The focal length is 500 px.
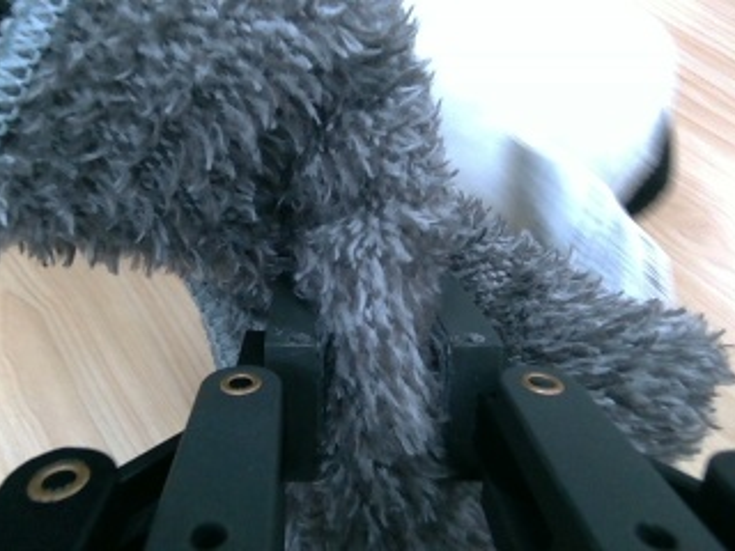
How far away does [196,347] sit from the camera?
223 mm

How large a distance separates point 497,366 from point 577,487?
25 mm

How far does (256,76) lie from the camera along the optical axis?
80 mm

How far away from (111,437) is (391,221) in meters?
0.18

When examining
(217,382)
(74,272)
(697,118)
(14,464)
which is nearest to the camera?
(217,382)

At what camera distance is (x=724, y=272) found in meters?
0.24

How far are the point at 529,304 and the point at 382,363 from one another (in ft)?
0.15

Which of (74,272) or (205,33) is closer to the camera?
(205,33)

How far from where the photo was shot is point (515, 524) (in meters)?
0.07

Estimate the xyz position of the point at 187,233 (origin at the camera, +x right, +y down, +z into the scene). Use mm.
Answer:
(-33, -8, 88)

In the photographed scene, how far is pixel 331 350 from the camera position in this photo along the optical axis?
8.0 cm

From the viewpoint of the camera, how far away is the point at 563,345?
0.341 ft

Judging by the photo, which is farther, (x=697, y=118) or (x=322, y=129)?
(x=697, y=118)

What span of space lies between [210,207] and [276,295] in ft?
0.06

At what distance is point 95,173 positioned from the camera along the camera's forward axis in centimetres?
8.0

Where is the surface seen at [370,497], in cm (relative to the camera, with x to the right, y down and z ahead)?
(0.0, 3.4, 7.6)

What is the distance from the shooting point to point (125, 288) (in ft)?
0.78

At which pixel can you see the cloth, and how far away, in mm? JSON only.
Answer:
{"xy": [214, 150], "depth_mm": 82}

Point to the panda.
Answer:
[550,104]
